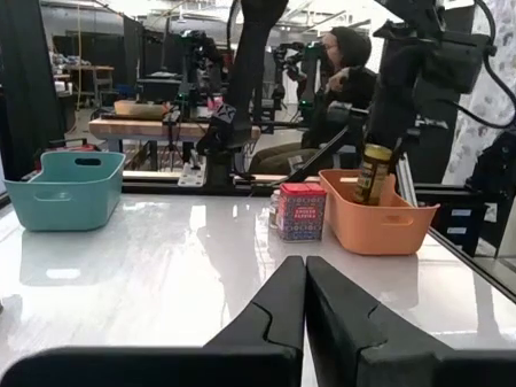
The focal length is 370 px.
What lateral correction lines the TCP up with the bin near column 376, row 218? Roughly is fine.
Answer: right 13 centimeters
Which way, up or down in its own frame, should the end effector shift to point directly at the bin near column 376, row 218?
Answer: down
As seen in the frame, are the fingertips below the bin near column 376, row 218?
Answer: yes
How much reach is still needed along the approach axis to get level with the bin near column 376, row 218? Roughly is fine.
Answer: 38 centimeters
